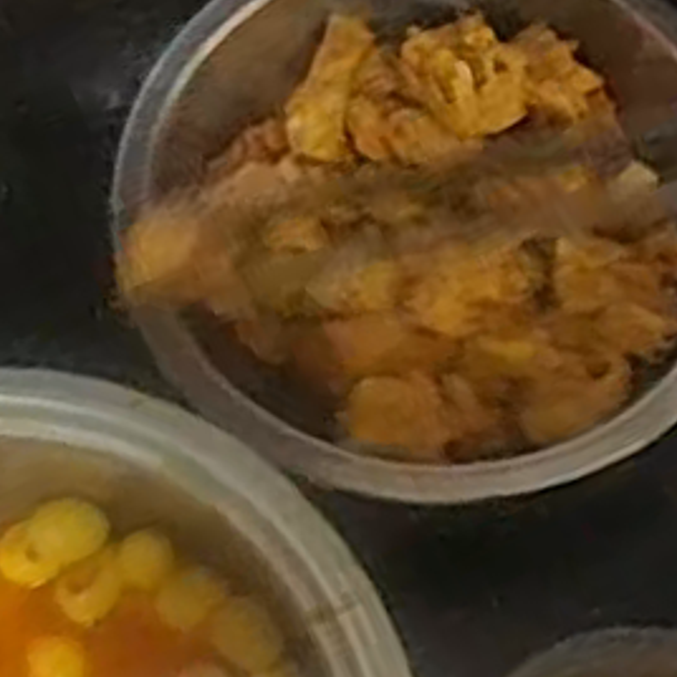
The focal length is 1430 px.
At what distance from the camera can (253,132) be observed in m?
0.588

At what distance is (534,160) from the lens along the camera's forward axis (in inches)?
22.85

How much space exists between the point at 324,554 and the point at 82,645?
0.429 ft

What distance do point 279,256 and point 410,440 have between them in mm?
95

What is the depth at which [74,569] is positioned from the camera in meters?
0.527

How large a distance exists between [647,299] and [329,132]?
5.70 inches

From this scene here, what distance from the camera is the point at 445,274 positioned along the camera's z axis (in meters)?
0.551

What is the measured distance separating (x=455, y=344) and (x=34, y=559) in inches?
6.79

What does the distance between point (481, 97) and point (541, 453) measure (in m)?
0.141

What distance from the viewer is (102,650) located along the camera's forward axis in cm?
52.8

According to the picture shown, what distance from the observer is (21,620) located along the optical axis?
0.535m

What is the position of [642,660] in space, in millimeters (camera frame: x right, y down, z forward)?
(111, 117, 528)

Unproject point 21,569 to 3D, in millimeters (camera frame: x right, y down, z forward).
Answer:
(-114, 83, 533)

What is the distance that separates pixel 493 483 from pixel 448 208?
114 millimetres

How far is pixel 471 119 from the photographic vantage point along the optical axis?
1.846ft

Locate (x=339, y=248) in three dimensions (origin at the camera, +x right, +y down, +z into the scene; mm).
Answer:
(1, -35, 560)

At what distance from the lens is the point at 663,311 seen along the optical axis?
1.733 ft

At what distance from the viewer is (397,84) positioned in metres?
0.584
